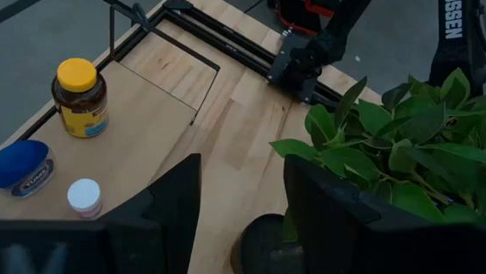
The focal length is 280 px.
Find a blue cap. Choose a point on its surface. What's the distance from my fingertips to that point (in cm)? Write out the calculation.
Where the fingertips would meet: at (246, 169), depth ≈ 11.0 cm
Blue cap: at (16, 160), depth ≈ 33.6 cm
Forward = object depth − fingertip depth = 33.6 − 11.0 = 22.6 cm
Right of the fingertips ≈ -25.6 cm
Down from the fingertips ≈ 3.0 cm
Straight-line distance = √(forward² + right² + down²) = √(22.6² + (-25.6)² + 3.0²) = 34.3 cm
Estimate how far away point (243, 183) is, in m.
0.564
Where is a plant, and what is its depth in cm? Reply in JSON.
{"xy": [410, 147], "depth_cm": 18.2}
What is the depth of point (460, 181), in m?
0.182
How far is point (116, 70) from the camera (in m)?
0.548
